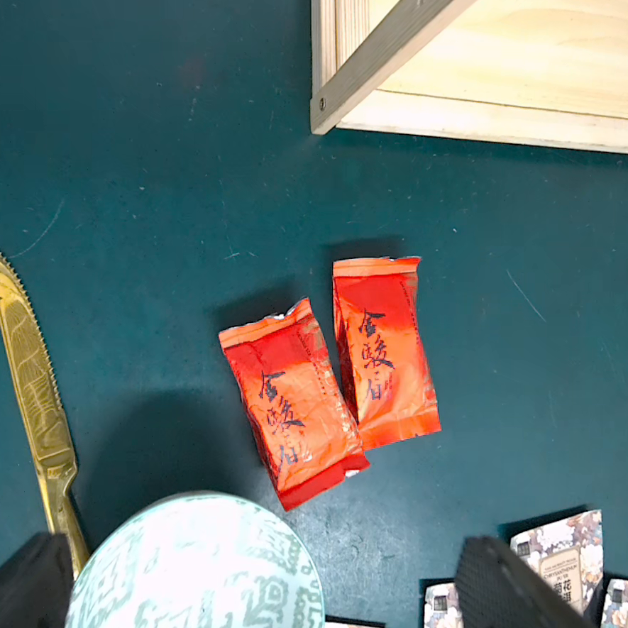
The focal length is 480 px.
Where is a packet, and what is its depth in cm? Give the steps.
Location: (304, 428)
Edges: (263, 318), (326, 489)
Span in pixels = sqrt((326 - 263)**2 + (489 - 318)**2) = 182 px
Actual span ~ 9.4 cm
Distance from the camera = focal length * actual span / span in pixels = 480 * 9.4 / 182 = 24.8 cm
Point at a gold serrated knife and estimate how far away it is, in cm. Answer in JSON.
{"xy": [25, 348], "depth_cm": 24.2}
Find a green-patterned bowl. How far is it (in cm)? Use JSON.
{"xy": [196, 620], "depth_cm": 25.1}
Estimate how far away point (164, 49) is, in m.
0.265
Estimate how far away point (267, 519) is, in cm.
22.0
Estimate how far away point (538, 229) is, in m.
0.330
